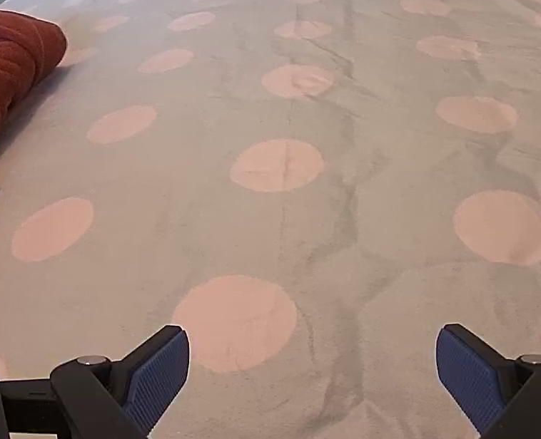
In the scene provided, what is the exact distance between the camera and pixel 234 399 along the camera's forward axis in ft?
0.872

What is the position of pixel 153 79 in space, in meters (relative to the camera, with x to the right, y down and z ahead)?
(-0.137, -0.161, 0.594)

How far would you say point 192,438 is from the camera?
0.252 meters

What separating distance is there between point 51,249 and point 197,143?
159mm

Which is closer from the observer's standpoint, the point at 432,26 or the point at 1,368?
the point at 1,368

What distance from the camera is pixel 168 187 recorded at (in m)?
0.419

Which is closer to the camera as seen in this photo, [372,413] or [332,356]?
[372,413]

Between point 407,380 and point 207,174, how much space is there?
0.236 metres

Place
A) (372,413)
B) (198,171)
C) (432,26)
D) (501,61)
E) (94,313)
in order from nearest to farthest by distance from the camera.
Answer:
(372,413), (94,313), (198,171), (501,61), (432,26)

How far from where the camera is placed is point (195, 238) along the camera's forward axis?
0.367 meters

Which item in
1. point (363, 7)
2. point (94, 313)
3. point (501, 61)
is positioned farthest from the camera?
point (363, 7)

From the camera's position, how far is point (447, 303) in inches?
11.43

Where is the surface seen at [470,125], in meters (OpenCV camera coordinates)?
(0.170, -0.081, 0.427)

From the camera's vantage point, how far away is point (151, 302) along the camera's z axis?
0.326m

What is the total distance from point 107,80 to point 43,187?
222 mm

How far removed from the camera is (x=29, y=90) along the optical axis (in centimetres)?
59.4

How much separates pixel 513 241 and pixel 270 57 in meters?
0.376

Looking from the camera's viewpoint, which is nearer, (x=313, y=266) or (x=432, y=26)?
(x=313, y=266)

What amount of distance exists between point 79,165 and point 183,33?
32.6 cm

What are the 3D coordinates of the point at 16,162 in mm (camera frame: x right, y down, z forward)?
(-256, -56, 492)

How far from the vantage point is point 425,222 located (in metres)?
0.345

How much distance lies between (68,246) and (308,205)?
181 millimetres

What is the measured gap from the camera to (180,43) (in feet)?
2.219
